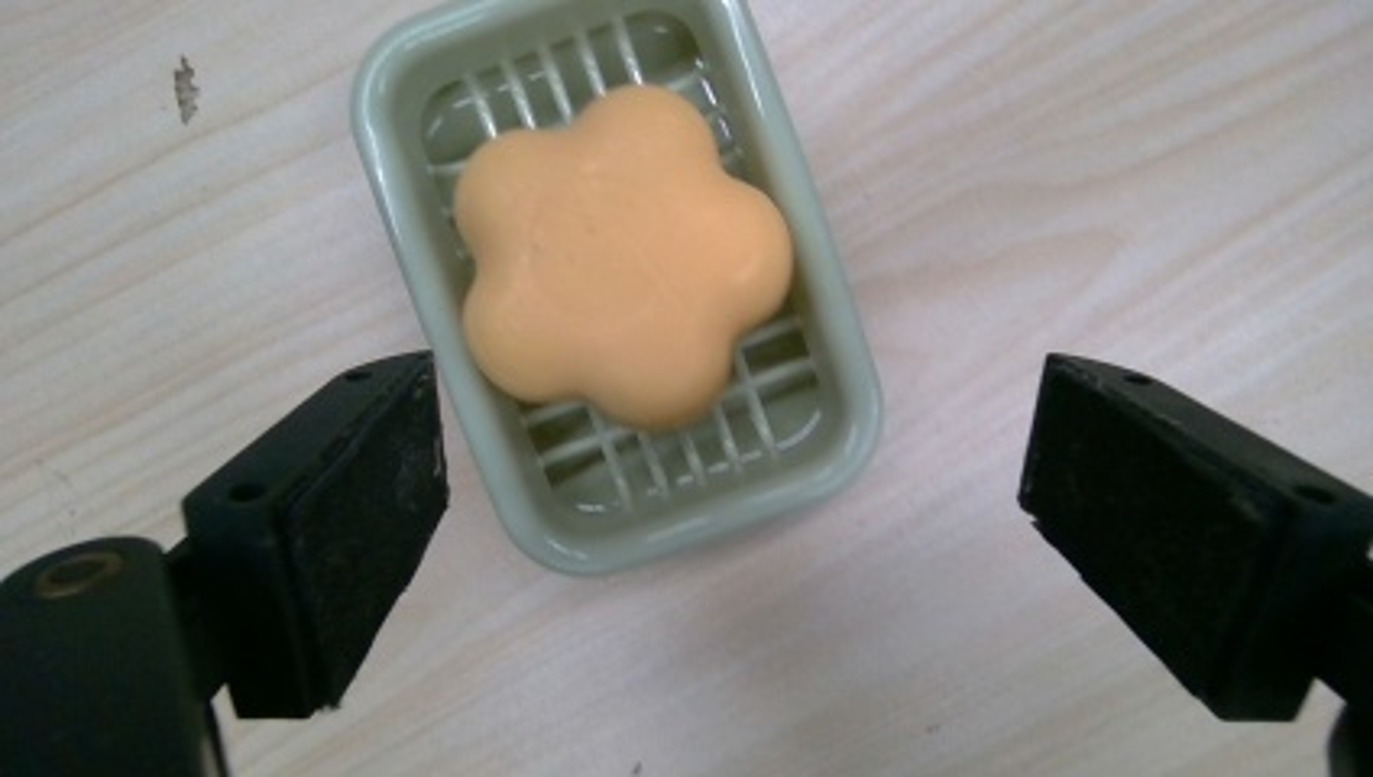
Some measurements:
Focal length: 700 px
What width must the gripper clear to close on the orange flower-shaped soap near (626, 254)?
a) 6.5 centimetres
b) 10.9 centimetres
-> a) 6.5 centimetres
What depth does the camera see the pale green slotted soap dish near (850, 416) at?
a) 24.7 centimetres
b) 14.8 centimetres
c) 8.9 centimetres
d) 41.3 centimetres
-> b) 14.8 centimetres
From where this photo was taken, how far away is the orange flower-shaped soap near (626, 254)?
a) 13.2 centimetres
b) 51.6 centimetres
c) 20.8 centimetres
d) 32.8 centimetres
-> a) 13.2 centimetres
